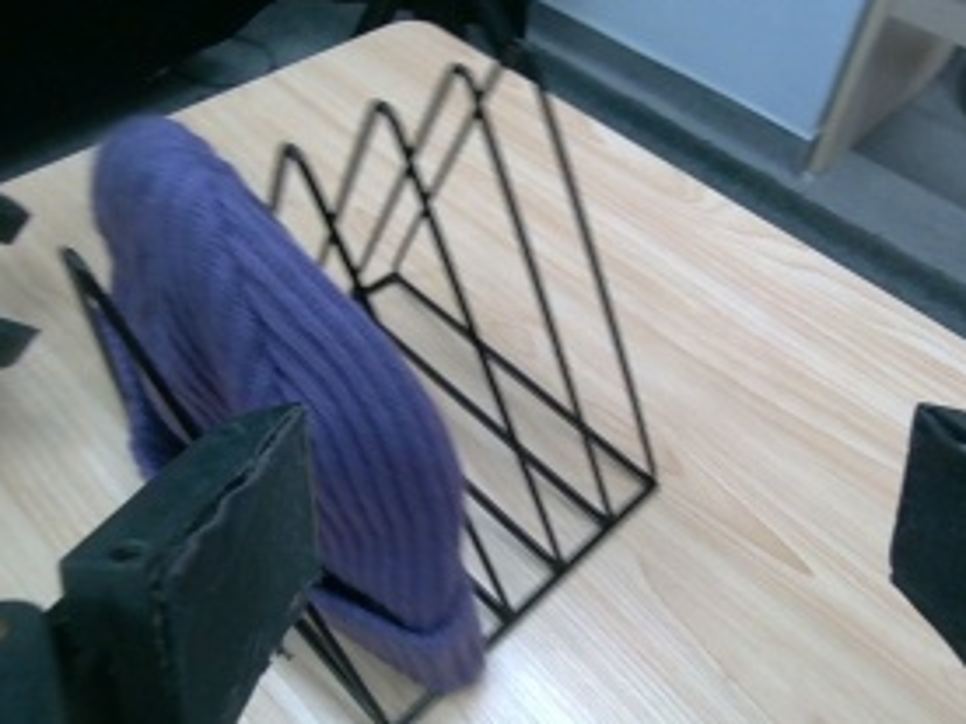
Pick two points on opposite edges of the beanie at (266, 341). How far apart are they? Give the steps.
Actual span ≈ 21.2 cm
Edge pixels: (123, 124), (482, 667)
Apparent span = sqrt((482 - 123)^2 + (667 - 124)^2) = 651 px
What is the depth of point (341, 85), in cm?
53.6
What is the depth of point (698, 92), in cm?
149.1
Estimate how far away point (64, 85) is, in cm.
138.5
